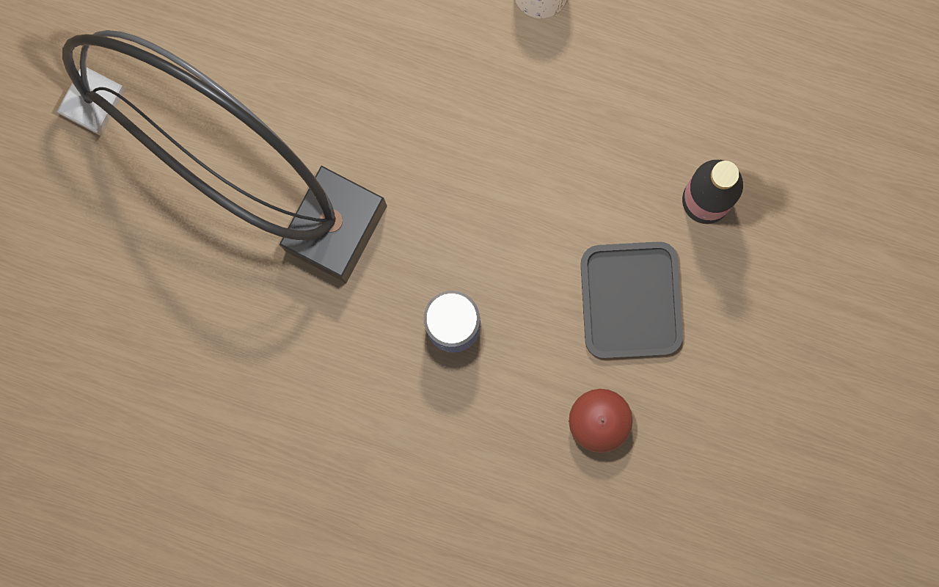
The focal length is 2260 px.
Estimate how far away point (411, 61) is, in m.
2.787
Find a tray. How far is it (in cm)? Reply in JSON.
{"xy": [631, 300], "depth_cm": 275.6}
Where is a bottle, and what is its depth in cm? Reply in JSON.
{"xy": [712, 191], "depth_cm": 258.9}
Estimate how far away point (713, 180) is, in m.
2.540
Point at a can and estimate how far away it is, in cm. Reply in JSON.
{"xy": [452, 321], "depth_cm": 263.7}
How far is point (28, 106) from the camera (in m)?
2.788
